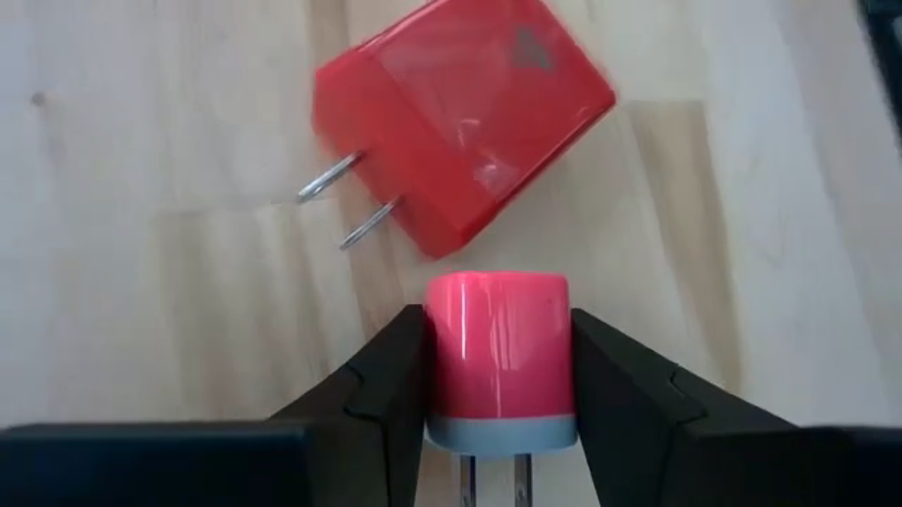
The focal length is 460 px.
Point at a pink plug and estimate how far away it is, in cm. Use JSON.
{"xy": [501, 357], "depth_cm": 8.4}
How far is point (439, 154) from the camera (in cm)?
9.0
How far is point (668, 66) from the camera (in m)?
0.15
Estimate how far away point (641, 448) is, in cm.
6.7
